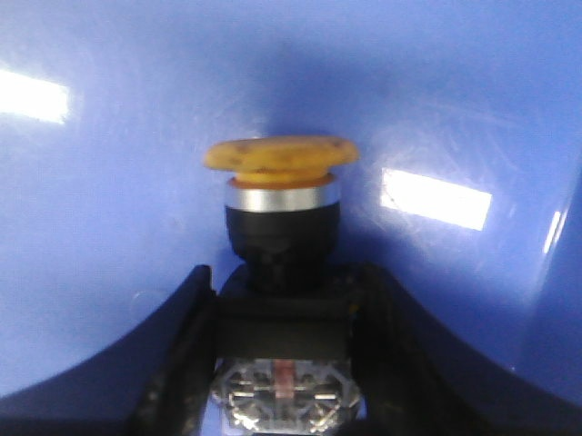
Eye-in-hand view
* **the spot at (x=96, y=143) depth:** 14 cm
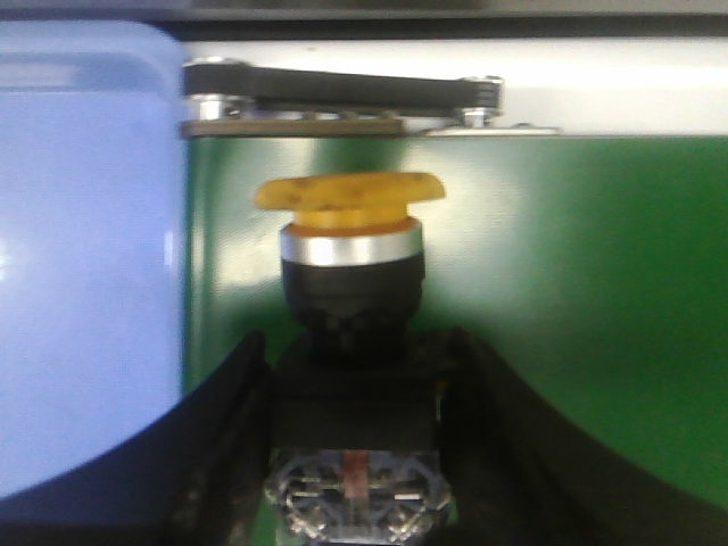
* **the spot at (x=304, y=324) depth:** 11 cm
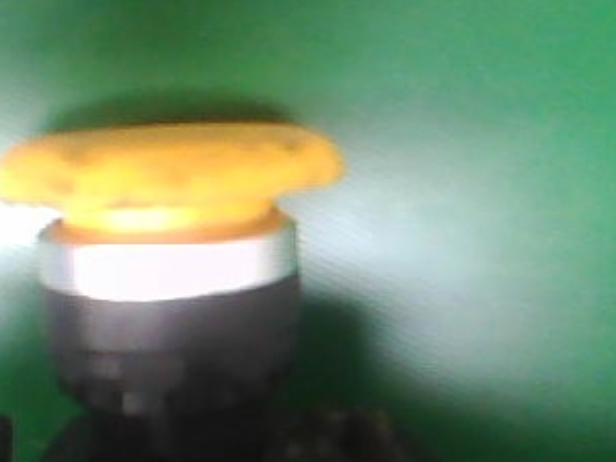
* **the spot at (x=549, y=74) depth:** 13 cm
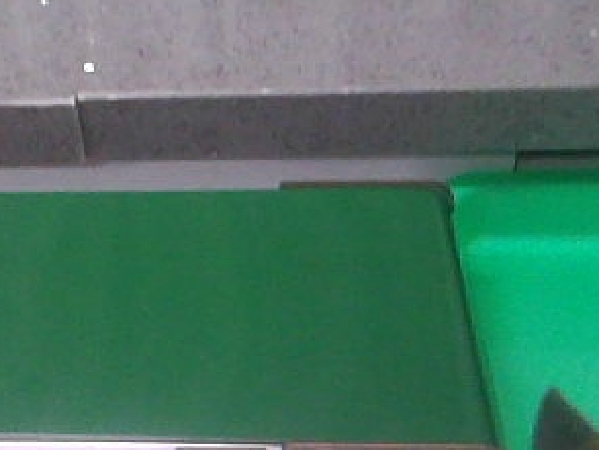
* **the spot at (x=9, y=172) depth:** 52 cm
